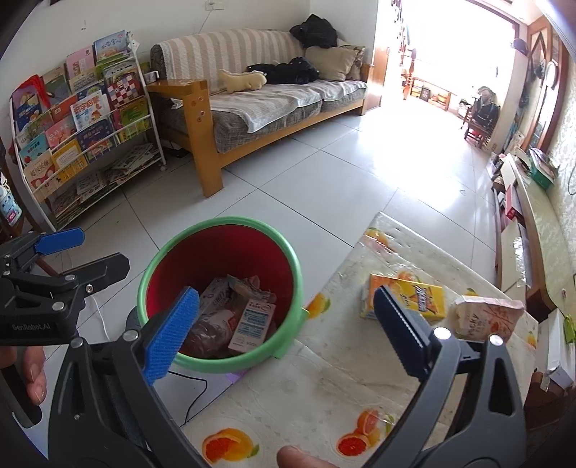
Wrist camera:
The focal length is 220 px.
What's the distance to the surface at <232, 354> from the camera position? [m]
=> Roughly 0.31 metres.
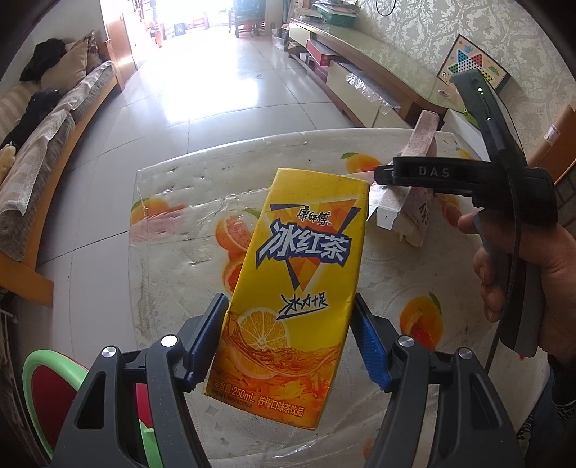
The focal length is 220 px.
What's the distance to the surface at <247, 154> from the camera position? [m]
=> Roughly 0.23 metres.
